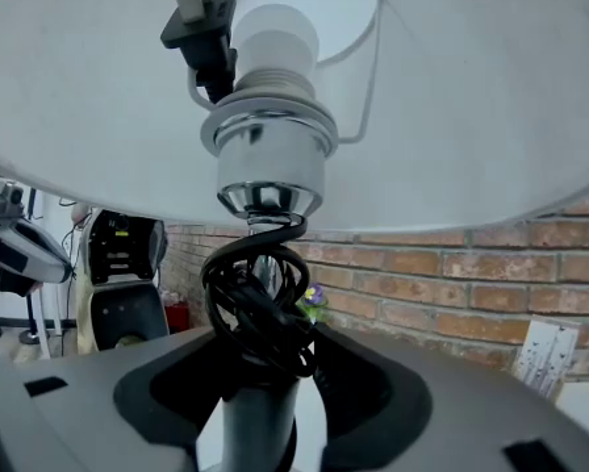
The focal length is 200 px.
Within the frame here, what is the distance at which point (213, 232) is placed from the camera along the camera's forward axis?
939mm

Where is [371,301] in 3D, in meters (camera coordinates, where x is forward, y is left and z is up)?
(0.440, -0.178, -0.152)

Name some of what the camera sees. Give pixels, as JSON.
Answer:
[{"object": "chrome socket", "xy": [268, 145]}, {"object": "wound black cord", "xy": [255, 303]}]

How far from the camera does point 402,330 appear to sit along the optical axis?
0.387 meters

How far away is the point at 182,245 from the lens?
4.011ft

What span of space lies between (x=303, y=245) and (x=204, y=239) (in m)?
0.659

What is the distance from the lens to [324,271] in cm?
52.8

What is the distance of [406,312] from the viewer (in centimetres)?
38.8

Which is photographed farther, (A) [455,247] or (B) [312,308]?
(B) [312,308]

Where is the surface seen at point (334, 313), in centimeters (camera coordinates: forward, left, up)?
(49.5, -10.4, -19.9)

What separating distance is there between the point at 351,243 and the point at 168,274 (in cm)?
148.3

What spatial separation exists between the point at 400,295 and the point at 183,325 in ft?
3.968

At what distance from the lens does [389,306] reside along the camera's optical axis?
1.351 feet

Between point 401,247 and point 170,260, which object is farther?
point 170,260

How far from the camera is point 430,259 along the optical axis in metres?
0.367

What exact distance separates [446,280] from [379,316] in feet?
0.532

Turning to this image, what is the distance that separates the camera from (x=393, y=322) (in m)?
0.402
